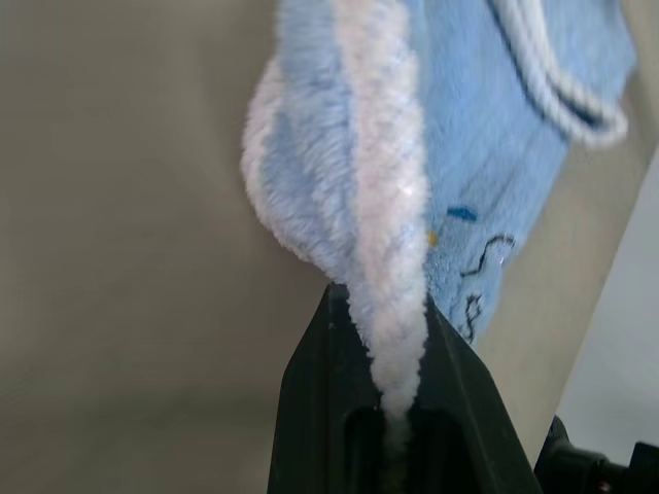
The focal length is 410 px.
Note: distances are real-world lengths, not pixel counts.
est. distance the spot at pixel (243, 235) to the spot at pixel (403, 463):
0.06 meters
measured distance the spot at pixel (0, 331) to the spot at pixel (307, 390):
0.06 meters
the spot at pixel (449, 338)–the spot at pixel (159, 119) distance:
0.07 meters
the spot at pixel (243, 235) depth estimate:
0.10 meters
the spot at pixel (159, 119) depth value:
0.09 meters
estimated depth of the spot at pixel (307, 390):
0.06 meters
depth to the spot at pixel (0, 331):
0.07 meters
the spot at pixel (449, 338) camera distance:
0.07 meters
